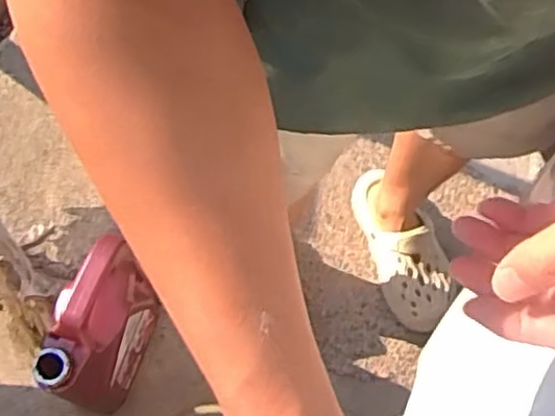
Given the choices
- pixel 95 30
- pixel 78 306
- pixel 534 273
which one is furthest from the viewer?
pixel 78 306

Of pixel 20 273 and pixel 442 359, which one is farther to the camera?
pixel 20 273

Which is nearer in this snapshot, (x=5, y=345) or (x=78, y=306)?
(x=78, y=306)

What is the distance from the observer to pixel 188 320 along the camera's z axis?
0.298 m

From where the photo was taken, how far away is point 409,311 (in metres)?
1.138

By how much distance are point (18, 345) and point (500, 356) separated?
2.538ft

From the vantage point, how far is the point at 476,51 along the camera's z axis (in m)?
0.498

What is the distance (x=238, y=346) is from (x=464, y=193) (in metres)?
1.046

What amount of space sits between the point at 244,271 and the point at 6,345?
1.007m

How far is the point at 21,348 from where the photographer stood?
3.828ft

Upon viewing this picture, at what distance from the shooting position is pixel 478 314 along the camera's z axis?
35.0 centimetres

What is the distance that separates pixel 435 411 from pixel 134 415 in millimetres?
487

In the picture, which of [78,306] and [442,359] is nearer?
[442,359]

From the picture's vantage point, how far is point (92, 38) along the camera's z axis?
0.872 feet

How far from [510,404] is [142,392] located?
0.574 meters

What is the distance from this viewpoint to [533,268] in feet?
1.017

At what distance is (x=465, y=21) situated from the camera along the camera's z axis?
457 mm

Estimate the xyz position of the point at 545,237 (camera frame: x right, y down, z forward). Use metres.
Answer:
(0.114, 0.012, 0.307)

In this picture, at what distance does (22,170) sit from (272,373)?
42.71 inches

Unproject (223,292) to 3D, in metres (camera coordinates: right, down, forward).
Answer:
(-0.022, 0.034, 0.288)

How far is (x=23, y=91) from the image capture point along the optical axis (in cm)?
130.7

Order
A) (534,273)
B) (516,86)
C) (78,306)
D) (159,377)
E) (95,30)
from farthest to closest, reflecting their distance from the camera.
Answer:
1. (159,377)
2. (78,306)
3. (516,86)
4. (534,273)
5. (95,30)

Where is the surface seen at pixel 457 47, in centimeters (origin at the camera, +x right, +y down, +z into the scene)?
(12.5, -11.1, 49.7)
